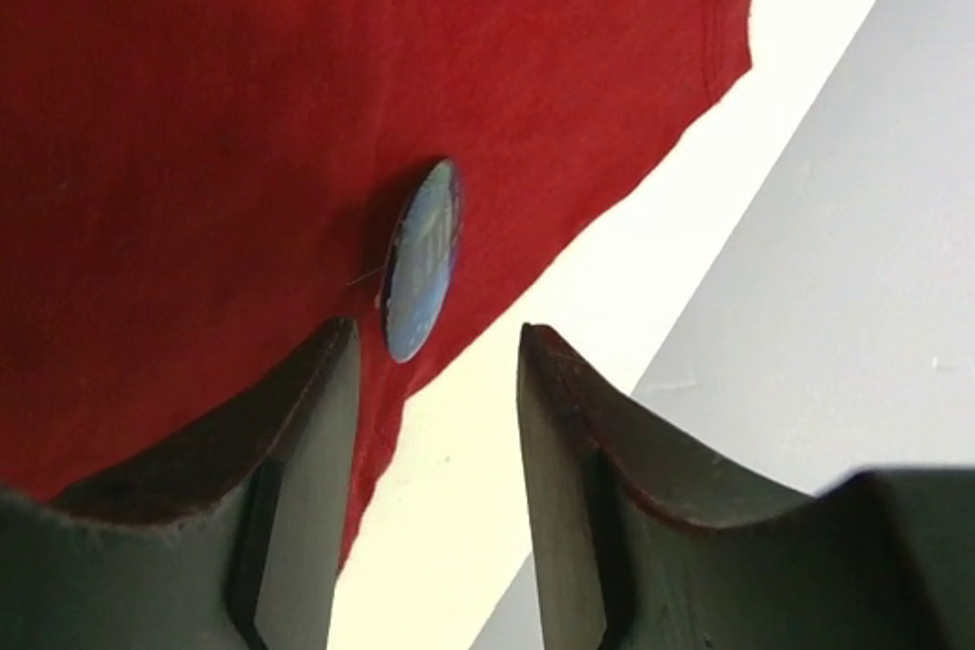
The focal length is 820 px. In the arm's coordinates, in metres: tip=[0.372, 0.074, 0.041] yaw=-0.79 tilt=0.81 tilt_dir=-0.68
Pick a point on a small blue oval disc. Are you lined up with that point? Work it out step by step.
Small blue oval disc: at (420, 263)
Spot straight below the gripper: (376, 278)
Gap right in the picture ≈ 0.012 m
Gap up in the picture ≈ -0.005 m
Picture right, in the arm's axes = (cos(yaw), sin(yaw)) = (cos(-0.79), sin(-0.79)) = (0.704, -0.710)
Picture up, in the arm's axes = (-sin(yaw), cos(yaw)) = (0.710, 0.704)
Move = gap right * picture right + gap up * picture up = 0.012 * (0.704, -0.710) + (-0.005) * (0.710, 0.704) = (0.005, -0.012) m
Goal = tip + move = (0.372, 0.074) + (0.005, -0.012) = (0.377, 0.062) m
Distance to move = sqrt(0.005^2 + (-0.012)^2) = 0.013 m
Lined up (within 0.02 m)? 0.013 < 0.02, so yes
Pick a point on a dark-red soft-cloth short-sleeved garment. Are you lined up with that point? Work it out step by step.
Dark-red soft-cloth short-sleeved garment: at (99, 17)
Spot straight below the gripper: (376, 278)
Gap right in the picture ≈ -0.030 m
Gap up in the picture ≈ 0.065 m
Picture right, in the arm's axes = (cos(yaw), sin(yaw)) = (cos(-0.79), sin(-0.79)) = (0.704, -0.710)
Picture up, in the arm's axes = (-sin(yaw), cos(yaw)) = (0.710, 0.704)
Move = gap right * picture right + gap up * picture up = -0.030 * (0.704, -0.710) + 0.065 * (0.710, 0.704) = (0.025, 0.067) m
Goal = tip + move = (0.372, 0.074) + (0.025, 0.067) = (0.397, 0.141) m
Distance to move = sqrt(0.025^2 + 0.067^2) = 0.072 m
Lined up (within 0.02 m)? 0.072 >= 0.02, so no
